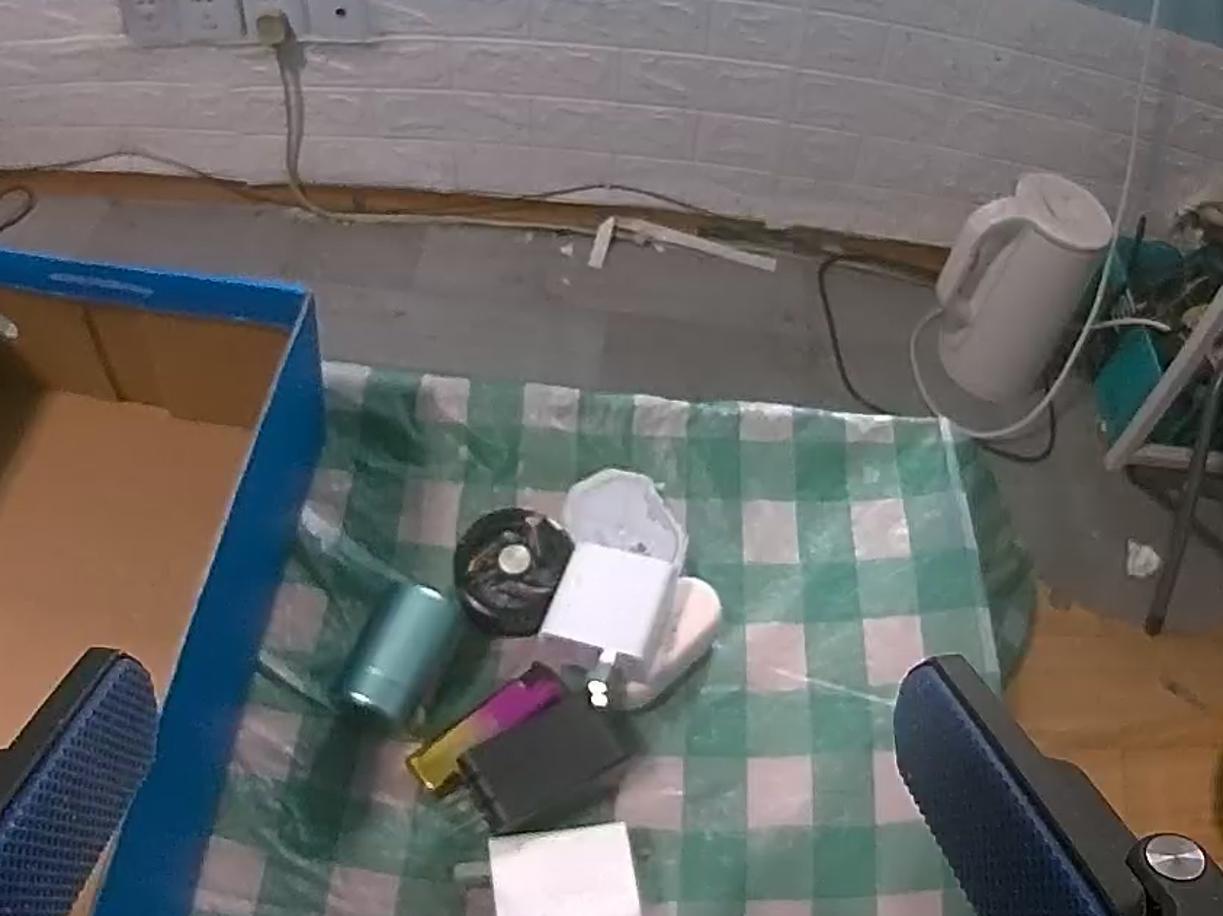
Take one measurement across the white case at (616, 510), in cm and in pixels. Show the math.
True span ≈ 6.2 cm
Endpoints: (565, 497), (683, 527)
Apparent span = √((683 - 565)² + (527 - 497)²) = 122 px
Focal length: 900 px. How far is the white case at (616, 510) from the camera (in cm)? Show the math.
Distance = focal length · true span / apparent span = 900 · 6.2 / 122 = 45.7 cm
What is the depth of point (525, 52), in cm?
98.5
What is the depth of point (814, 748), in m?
0.386
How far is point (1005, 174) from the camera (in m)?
0.987
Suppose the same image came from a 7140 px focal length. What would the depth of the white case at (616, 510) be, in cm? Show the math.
Distance = focal length · true span / apparent span = 7140 · 6.2 / 122 = 362.9 cm
